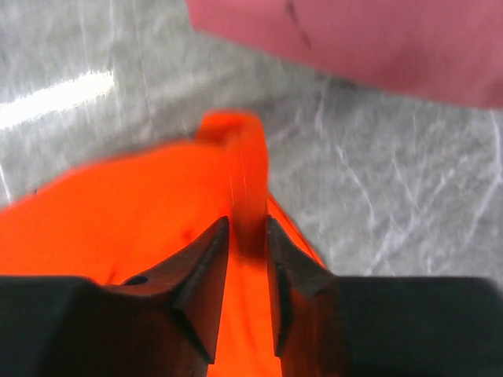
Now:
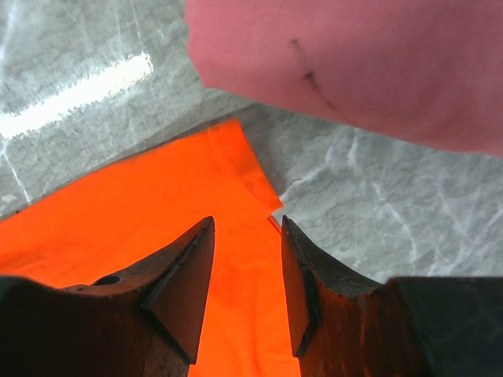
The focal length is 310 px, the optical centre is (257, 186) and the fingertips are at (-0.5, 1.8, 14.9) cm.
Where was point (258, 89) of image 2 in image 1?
[244, 28]
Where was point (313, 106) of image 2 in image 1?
[291, 45]
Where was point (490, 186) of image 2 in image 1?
[434, 157]
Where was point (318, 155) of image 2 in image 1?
[289, 114]
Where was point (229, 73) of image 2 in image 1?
[218, 9]
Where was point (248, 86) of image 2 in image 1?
[235, 25]
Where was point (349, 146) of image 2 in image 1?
[316, 109]
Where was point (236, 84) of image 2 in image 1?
[224, 23]
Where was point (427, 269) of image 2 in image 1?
[383, 237]
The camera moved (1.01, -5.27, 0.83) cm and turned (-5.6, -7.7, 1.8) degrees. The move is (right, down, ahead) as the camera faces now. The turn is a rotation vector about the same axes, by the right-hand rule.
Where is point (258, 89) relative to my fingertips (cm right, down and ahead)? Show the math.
In image 1: (244, 28)
Lens distortion: small
Corrected for the turn = (244, 28) rotated by (5.6, 7.7, -1.8) degrees = (280, -13)
Parallax in y = -13 − 89 = -102 px
Pixels from centre = -13 − 186 = -199 px
Depth = (focal length × move down − pixels from centre × move ahead) ÷ parallax = (310 × (-5.27) − (-199) × 0.83) ÷ (-102) = (-1633.7 − (-165.17)) ÷ (-102) = -1468.53 ÷ (-102) = 14.4 cm
Right of the camera = (x − centre x) × depth ÷ focal length = (258 − 257) × 14.4 ÷ 310 = 0.0 cm
Down from the camera = (y − centre y) × depth ÷ focal length = (89 − 186) × 14.4 ÷ 310 = -4.5 cm
From the fingertips = (right, down, depth) − fingertips = (0.0, -4.5, 14.4) − (-0.5, 1.8, 14.9) = (0.5, -6.3, -0.5) cm
Between the fingers? no
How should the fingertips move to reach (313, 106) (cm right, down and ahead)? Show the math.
In image 1: (291, 45)
Lens distortion: small
Corrected for the turn = (291, 45) rotated by (5.6, 7.7, -1.8) degrees = (332, 1)
Parallax in y = 1 − 106 = -105 px
Pixels from centre = 1 − 186 = -185 px
Depth = (focal length × move down − pixels from centre × move ahead) ÷ parallax = (310 × (-5.27) − (-185) × 0.83) ÷ (-105) = (-1633.7 − (-153.55)) ÷ (-105) = -1480.15 ÷ (-105) = 14.1 cm
Right of the camera = (x − centre x) × depth ÷ focal length = (313 − 257) × 14.1 ÷ 310 = 2.5 cm
Down from the camera = (y − centre y) × depth ÷ focal length = (106 − 186) × 14.1 ÷ 310 = -3.6 cm
From the fingertips = (right, down, depth) − fingertips = (2.5, -3.6, 14.1) − (-0.5, 1.8, 14.9) = (3.0, -5.4, -0.8) cm
Between the fingers? no
